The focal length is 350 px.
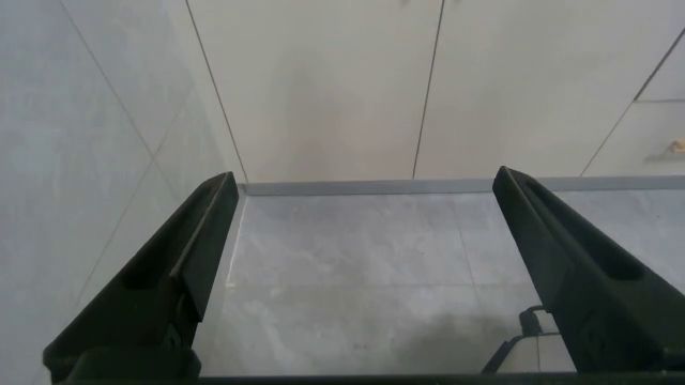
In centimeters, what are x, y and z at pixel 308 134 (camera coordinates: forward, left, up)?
(70.8, 6.3, 12.8)

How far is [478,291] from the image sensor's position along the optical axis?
0.746 m

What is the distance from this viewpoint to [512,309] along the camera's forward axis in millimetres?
718

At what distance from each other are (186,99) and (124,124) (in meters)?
0.161

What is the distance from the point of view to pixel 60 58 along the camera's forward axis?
0.382 m

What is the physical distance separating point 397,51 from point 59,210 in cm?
51.9

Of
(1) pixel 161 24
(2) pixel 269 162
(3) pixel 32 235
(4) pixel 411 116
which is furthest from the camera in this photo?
(2) pixel 269 162

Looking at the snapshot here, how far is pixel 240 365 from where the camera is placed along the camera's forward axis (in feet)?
2.160

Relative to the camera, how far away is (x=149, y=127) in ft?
1.723

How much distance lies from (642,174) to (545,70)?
1.467ft

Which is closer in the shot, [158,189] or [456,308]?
[158,189]

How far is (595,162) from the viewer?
30.55 inches

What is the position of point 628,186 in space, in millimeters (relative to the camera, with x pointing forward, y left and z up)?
(908, -770, 28)

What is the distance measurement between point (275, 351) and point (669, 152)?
94.7 centimetres

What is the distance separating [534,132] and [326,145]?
0.431 meters

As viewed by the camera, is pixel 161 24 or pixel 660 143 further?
pixel 660 143

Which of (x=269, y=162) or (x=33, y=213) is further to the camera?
(x=269, y=162)

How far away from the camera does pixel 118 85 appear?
1.519 ft

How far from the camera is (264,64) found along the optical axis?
0.594m

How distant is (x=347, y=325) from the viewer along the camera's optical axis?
2.313 feet

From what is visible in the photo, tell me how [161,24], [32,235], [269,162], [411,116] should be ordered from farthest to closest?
[269,162], [411,116], [161,24], [32,235]

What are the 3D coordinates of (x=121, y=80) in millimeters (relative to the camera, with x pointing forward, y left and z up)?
(467, 295, 158)

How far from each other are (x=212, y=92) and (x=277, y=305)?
44.3cm
